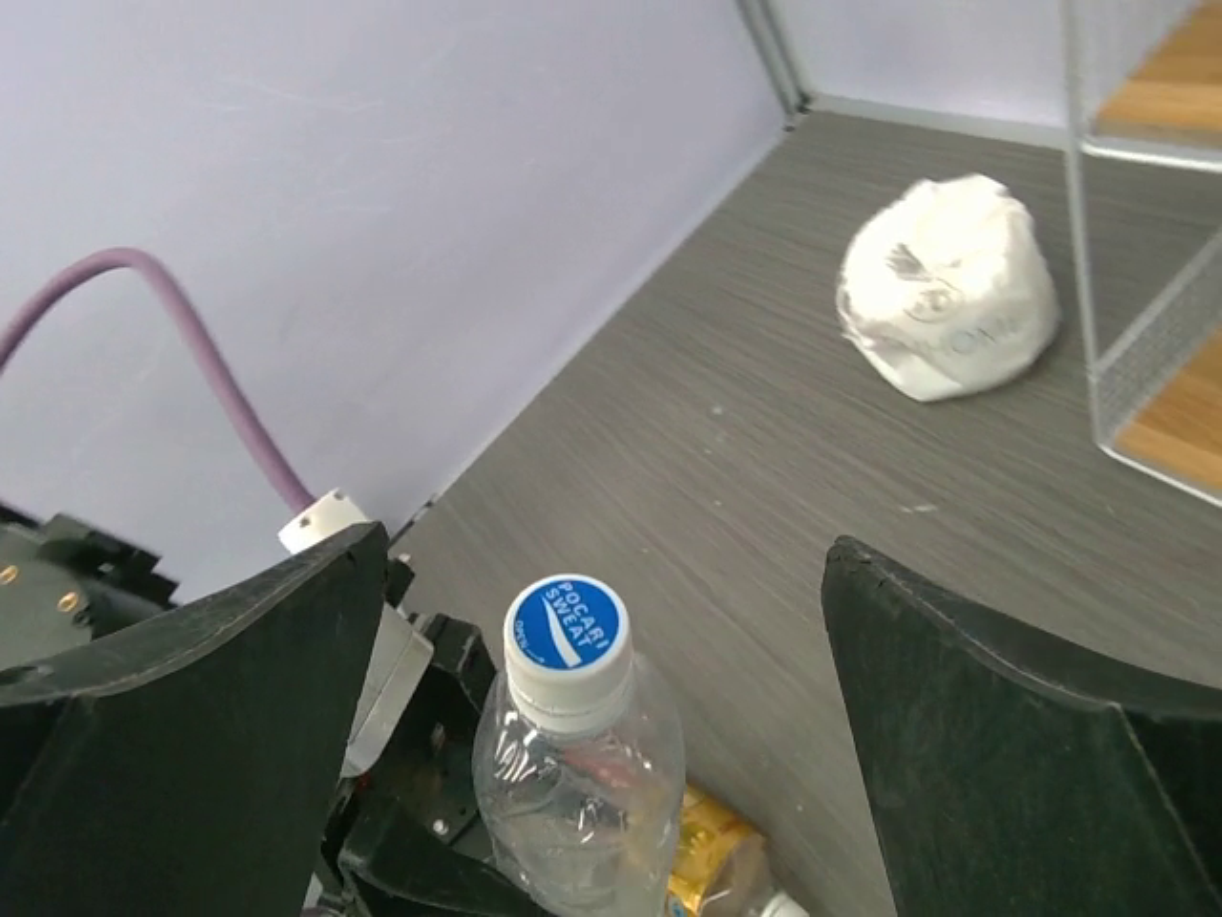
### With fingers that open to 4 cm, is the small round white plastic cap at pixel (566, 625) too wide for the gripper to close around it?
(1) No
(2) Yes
(1)

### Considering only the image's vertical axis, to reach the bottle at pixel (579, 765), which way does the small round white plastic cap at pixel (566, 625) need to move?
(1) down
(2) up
(1)

